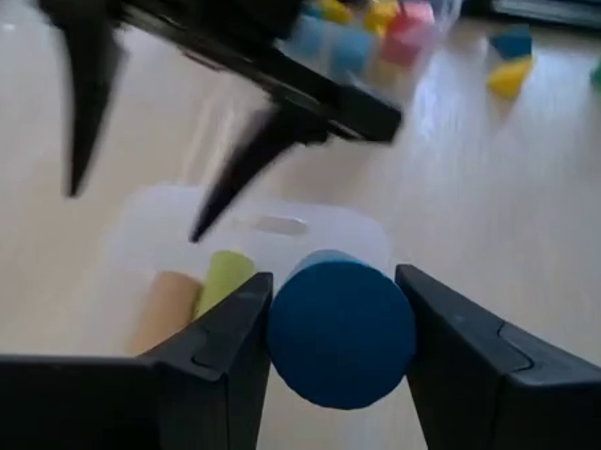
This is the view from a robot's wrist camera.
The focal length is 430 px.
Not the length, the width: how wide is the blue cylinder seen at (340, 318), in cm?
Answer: 2.8
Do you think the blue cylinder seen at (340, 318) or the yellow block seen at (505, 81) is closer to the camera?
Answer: blue cylinder
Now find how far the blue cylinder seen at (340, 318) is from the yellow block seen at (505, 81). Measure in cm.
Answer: 40.6
